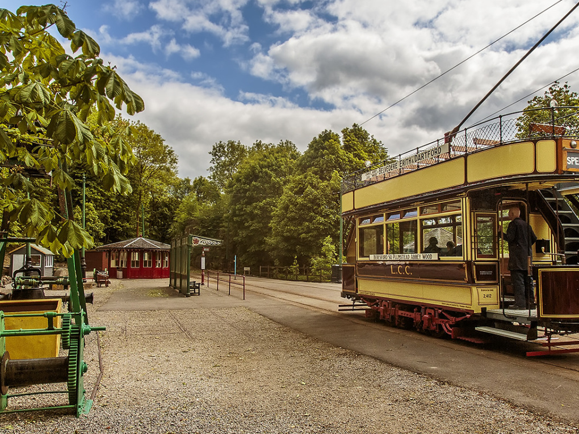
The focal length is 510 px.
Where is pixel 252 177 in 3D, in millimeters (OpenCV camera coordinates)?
(-4288, -4505, 59538)

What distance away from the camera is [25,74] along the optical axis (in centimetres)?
282

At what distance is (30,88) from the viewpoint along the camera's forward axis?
244cm

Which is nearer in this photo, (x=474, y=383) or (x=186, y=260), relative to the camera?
(x=474, y=383)

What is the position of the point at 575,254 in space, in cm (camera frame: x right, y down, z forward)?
(506, 67, 897)

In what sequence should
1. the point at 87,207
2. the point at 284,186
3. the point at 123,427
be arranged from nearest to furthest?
the point at 123,427 < the point at 87,207 < the point at 284,186

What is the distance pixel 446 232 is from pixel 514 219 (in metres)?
1.51

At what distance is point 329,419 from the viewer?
5274 mm

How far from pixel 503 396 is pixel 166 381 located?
4384 millimetres

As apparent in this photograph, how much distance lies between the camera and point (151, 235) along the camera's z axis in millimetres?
59144

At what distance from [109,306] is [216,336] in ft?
29.0

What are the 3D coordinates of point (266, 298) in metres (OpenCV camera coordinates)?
(-0.99, 3.54, 22.03)

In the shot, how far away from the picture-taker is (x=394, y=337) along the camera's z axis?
35.1 ft

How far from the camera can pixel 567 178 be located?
8.48m

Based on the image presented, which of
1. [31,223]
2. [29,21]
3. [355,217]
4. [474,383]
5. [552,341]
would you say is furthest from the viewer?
[355,217]

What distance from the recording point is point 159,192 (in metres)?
53.0

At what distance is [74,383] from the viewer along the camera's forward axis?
5310 millimetres

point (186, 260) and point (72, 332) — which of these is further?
point (186, 260)

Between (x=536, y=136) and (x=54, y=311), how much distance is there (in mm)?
8289

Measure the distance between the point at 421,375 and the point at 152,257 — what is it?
37386mm

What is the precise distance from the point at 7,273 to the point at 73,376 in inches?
965

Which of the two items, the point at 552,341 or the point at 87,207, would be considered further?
the point at 87,207

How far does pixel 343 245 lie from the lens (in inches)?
667
